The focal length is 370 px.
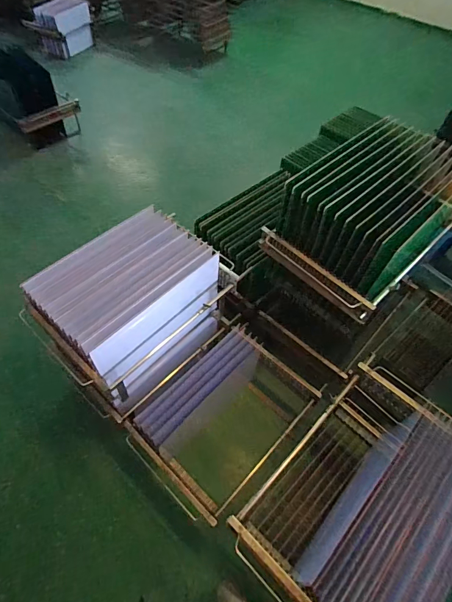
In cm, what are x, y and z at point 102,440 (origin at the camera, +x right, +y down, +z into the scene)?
(-45.5, 51.1, 135.2)

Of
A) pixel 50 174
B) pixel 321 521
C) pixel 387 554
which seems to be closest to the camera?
pixel 387 554

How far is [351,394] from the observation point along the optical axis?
4.476 ft

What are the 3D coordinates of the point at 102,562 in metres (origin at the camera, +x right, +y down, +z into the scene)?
(-0.410, 0.872, 1.224)

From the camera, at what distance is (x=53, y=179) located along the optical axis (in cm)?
228.6

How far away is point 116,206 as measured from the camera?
2417 millimetres

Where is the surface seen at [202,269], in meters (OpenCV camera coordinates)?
(-0.077, -0.103, 1.193)

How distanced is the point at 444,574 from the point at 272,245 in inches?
35.37

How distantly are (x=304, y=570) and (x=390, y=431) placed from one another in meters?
0.52

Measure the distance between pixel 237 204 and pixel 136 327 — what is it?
73.9 centimetres

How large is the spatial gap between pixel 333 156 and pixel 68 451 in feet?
4.51

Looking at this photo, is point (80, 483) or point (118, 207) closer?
point (80, 483)

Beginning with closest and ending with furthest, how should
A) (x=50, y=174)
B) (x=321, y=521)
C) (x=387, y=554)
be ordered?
(x=387, y=554) < (x=321, y=521) < (x=50, y=174)

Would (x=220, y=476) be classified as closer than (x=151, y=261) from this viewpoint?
No

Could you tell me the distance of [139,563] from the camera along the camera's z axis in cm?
122.3

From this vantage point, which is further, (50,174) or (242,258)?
(50,174)

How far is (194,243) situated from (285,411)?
749 mm

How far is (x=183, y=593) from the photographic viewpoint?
114.8cm

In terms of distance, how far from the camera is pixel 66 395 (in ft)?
4.57

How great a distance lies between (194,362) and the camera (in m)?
1.35

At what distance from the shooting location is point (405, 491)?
793 mm

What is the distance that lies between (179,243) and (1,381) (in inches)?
38.86

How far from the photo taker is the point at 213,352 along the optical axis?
4.373 feet
